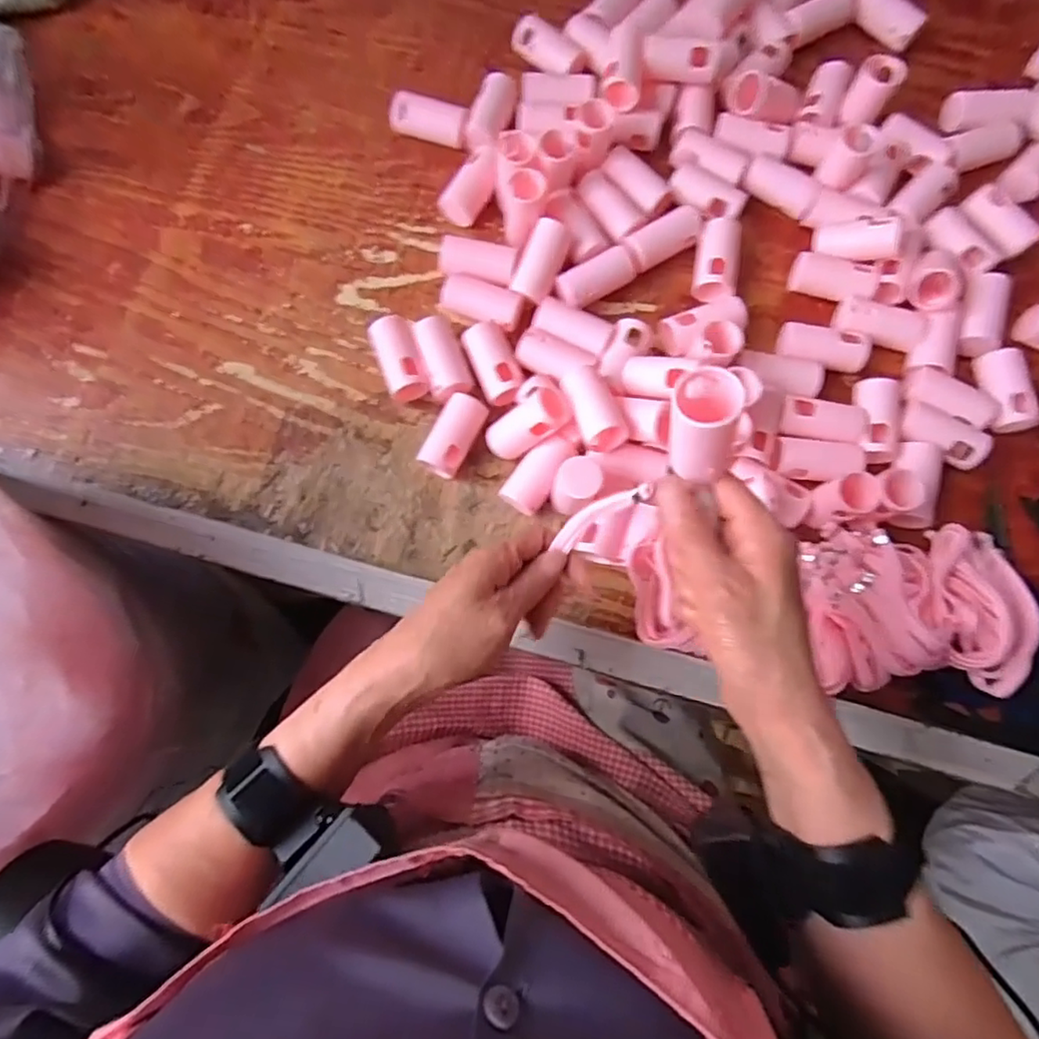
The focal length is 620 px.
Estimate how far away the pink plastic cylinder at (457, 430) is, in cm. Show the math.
Edge pixels: (474, 397), (433, 472)
Physical size ~ 6.6 cm
Apparent size = sqrt((474 - 433)**2 + (472 - 397)**2) = 85 px
Distance = focal length * physical size / apparent size = 620 * 6.6 / 85 = 48.1 cm
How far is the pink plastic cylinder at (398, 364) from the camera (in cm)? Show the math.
Edge pixels: (384, 315), (413, 401)
Physical size ~ 7.2 cm
Apparent size = sqrt((413 - 384)**2 + (401 - 315)**2) = 91 px
Distance = focal length * physical size / apparent size = 620 * 7.2 / 91 = 49.1 cm
